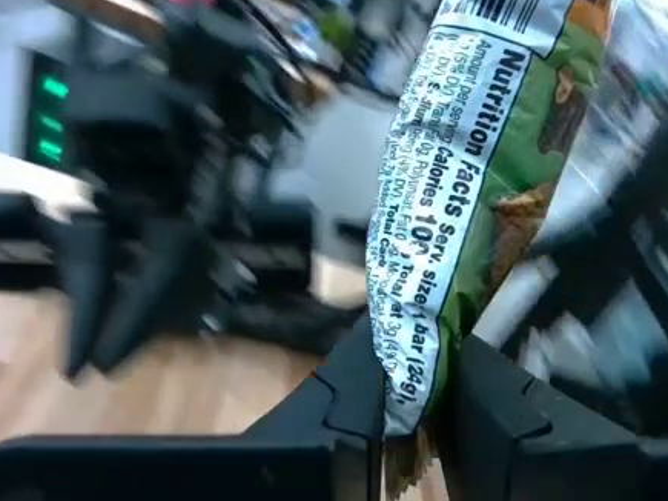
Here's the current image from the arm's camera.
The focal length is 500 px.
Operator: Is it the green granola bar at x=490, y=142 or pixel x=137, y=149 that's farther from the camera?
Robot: Of the green granola bar at x=490, y=142 and pixel x=137, y=149, the camera is farther from pixel x=137, y=149.
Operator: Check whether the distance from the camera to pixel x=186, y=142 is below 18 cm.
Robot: No
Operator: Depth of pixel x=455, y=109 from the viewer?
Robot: Seen from the camera, pixel x=455, y=109 lies at a depth of 8.1 cm.
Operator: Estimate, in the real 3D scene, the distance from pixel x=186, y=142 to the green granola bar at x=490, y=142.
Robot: The segment joining pixel x=186, y=142 and the green granola bar at x=490, y=142 has a length of 21.2 cm.
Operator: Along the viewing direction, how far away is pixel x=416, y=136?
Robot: Measured from the camera, pixel x=416, y=136 is 8.3 cm away.
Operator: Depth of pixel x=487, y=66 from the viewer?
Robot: The distance between the lens and pixel x=487, y=66 is 7.9 cm.
